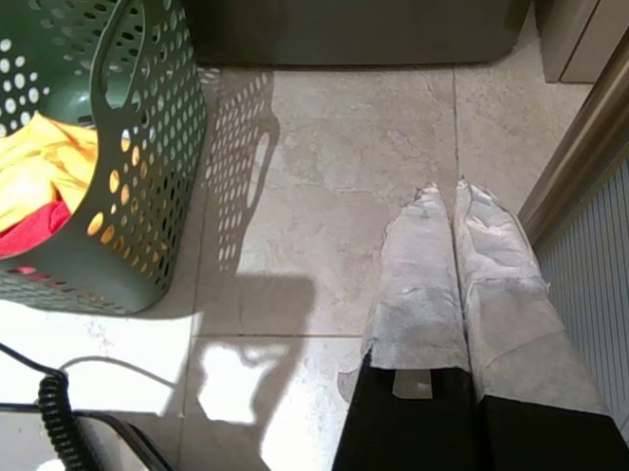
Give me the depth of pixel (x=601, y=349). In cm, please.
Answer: 41.1 centimeters
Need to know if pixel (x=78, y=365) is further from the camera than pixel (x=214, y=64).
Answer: nope
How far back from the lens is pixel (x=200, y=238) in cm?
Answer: 78.3 centimeters
